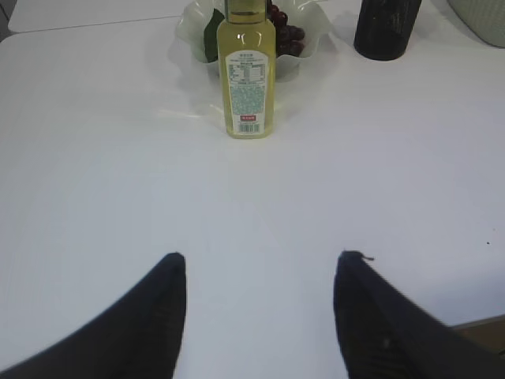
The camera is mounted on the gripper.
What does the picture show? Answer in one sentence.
A robot gripper's two dark fingers reach over a mostly empty table with a bottle, a bowl of dark round fruit and a black cylindrical object at the far side.

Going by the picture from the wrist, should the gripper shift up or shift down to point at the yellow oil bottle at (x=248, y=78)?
Up

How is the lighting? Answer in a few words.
Bright and fairly even

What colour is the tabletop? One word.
White

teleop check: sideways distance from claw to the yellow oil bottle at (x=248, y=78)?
Left by 0.8 centimetres

